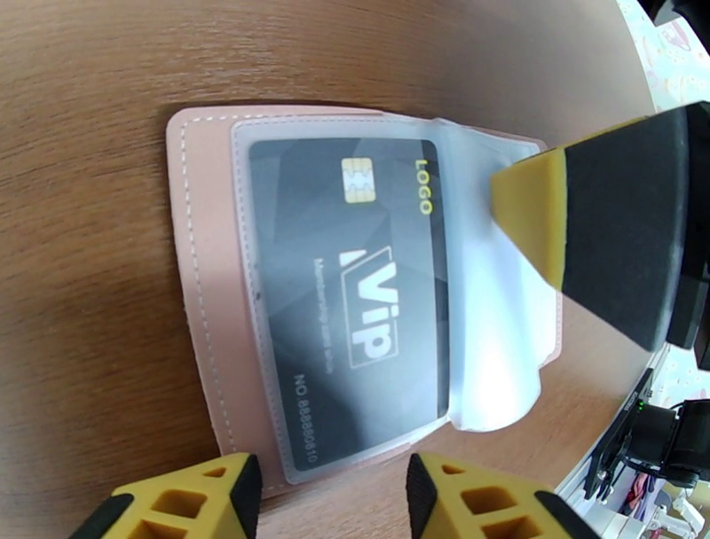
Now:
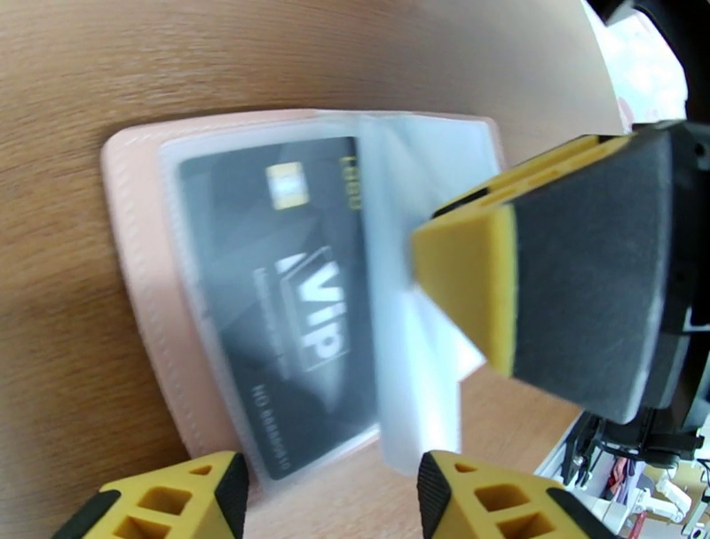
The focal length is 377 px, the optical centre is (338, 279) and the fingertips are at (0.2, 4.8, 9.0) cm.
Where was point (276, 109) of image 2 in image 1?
[341, 106]
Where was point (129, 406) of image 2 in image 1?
[165, 409]
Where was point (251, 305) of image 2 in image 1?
[307, 293]
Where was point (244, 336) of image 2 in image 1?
[294, 324]
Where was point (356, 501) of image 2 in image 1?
[384, 508]
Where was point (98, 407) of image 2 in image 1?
[133, 408]
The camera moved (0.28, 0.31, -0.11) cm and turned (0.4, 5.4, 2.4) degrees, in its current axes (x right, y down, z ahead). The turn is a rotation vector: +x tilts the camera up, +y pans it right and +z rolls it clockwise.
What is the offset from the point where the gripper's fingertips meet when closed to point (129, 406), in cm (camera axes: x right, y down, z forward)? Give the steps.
Same point in image 1: (165, 409)
Lens distortion: too large to triangulate
Estimated depth ~ 7.6 cm
Right of the camera ~ -5.1 cm
Down from the camera ~ 3.1 cm
Offset = (right, down, depth) - fingertips = (-5.1, 3.1, 7.6) - (0.2, 4.8, 9.0) = (-5.3, -1.7, -1.4) cm
Is that point where the fingertips would close? no
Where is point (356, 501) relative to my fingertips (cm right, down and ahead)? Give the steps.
Same point in image 1: (384, 508)
Lens distortion: small
Corrected for the turn = (384, 508) rotated by (-0.4, -5.4, -2.4) degrees = (358, 508)
Shift in y = 508 - 501 = 7 px, too small to triangulate
Estimated depth ~ 11.5 cm
Right of the camera ~ 0.6 cm
Down from the camera ~ 7.9 cm
Offset = (right, down, depth) - fingertips = (0.6, 7.9, 11.5) - (0.2, 4.8, 9.0) = (0.4, 3.1, 2.5) cm
Is that point where the fingertips would close? no
